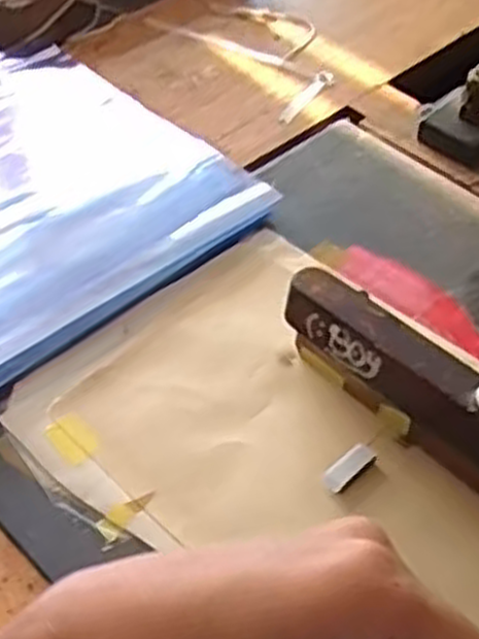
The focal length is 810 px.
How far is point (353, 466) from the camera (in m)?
0.419
